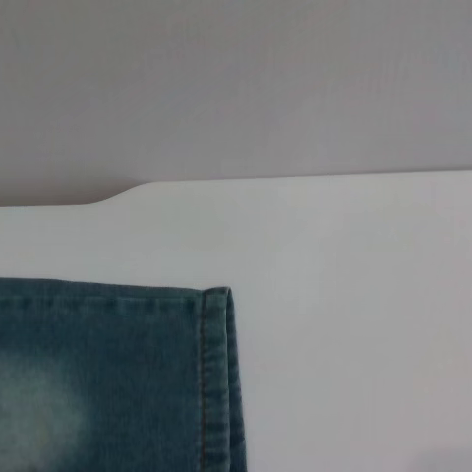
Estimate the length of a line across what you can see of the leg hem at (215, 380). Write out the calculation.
Real size ≈ 2.3 cm
Opposite edges: (200, 380), (238, 380)
Apparent size = 238 - 200 = 38 px
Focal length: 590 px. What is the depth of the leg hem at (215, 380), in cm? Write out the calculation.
Distance = focal length × real size / apparent size = 590 × 2.3 / 38 = 35.7 cm
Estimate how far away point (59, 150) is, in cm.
48.4
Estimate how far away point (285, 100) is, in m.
0.426
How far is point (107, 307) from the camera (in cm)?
41.7
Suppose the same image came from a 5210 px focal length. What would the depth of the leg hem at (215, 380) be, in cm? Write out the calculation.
Distance = focal length × real size / apparent size = 5210 × 2.3 / 38 = 315.3 cm
